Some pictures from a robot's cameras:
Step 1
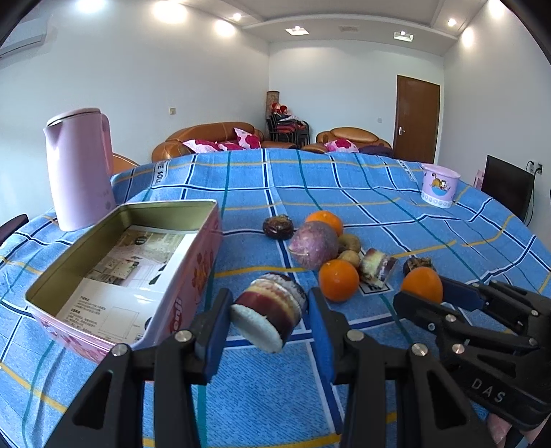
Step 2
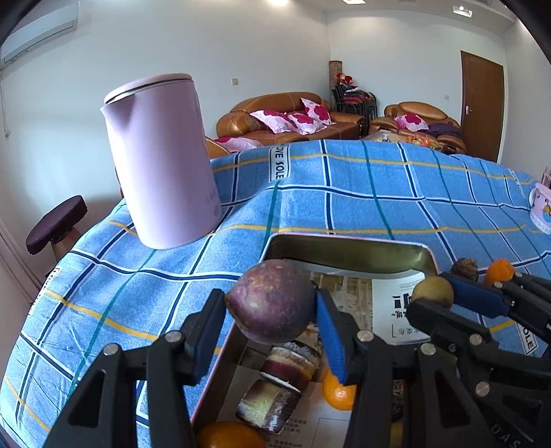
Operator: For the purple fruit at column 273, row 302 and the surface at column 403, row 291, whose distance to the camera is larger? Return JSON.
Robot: {"answer": "surface at column 403, row 291"}
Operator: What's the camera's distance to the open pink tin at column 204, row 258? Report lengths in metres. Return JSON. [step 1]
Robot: {"answer_m": 0.190}
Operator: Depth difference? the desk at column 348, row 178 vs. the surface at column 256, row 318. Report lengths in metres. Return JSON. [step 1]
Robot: {"answer_m": 0.376}
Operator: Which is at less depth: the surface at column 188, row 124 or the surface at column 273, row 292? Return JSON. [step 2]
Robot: {"answer": "surface at column 273, row 292"}
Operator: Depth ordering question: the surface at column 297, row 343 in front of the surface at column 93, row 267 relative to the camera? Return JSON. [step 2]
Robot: {"answer": true}
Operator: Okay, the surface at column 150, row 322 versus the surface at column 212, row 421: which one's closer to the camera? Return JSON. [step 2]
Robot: {"answer": "surface at column 212, row 421"}
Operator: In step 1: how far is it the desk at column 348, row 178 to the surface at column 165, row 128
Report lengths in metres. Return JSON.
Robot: {"answer_m": 2.592}
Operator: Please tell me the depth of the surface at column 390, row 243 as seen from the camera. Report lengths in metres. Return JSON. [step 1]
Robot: {"answer_m": 0.256}
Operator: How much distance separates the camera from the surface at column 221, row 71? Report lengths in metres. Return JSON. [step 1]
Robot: {"answer_m": 2.796}
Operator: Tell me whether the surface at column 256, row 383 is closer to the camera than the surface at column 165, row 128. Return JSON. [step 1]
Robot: {"answer": true}
